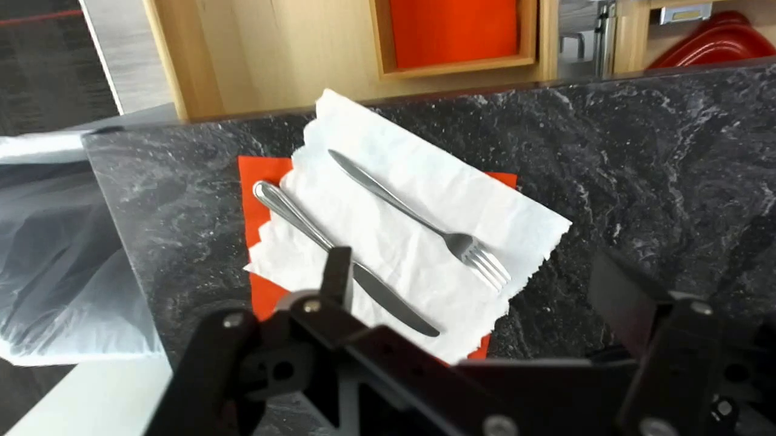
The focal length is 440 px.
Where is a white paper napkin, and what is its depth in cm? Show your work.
Location: (533, 226)
Endpoints: (289, 173), (512, 297)
Size in pixels = √((512 - 289)² + (297 - 173)²) = 255 px
Real size ≈ 23.8 cm
Distance = focal length · real size / size in pixels = 440 · 23.8 / 255 = 41.1 cm
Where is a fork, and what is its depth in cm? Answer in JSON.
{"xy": [464, 245], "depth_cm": 41.1}
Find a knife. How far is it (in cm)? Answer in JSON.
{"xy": [388, 297], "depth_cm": 44.1}
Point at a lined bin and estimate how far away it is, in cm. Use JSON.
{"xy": [66, 243], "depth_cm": 85.6}
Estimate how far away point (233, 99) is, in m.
0.53
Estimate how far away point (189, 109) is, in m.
0.47
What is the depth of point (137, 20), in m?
1.24
